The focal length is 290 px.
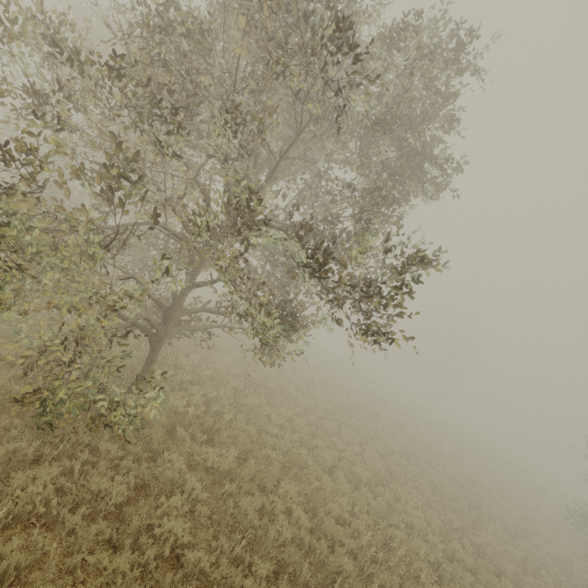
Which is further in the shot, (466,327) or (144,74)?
(466,327)

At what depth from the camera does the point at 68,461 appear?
210 inches

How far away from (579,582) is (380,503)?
10697mm

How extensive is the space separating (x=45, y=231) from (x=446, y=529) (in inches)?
579

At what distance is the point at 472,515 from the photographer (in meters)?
13.5

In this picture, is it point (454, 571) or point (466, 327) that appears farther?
point (466, 327)

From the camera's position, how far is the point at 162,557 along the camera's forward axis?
15.8 ft

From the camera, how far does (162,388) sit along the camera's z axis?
5559mm

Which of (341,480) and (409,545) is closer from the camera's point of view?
(409,545)

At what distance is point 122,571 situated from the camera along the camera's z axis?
423cm

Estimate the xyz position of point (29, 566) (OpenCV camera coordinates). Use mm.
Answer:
(-3392, 3498, 3775)

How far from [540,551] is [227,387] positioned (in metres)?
16.2

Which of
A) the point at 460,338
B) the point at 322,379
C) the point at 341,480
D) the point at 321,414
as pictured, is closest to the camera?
the point at 341,480

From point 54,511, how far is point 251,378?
902cm

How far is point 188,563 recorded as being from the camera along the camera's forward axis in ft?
15.5

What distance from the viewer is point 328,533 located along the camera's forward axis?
7.02 metres

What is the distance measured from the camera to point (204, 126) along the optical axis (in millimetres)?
7297

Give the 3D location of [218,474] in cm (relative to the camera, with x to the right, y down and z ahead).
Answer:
(-182, 434, 707)

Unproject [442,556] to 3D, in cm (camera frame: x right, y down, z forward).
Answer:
(479, 848, 950)

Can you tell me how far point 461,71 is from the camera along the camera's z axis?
6004 millimetres

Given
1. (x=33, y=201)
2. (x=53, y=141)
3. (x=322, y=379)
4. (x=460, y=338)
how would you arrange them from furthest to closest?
(x=460, y=338) → (x=322, y=379) → (x=33, y=201) → (x=53, y=141)

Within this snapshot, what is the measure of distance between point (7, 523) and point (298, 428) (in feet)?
28.6
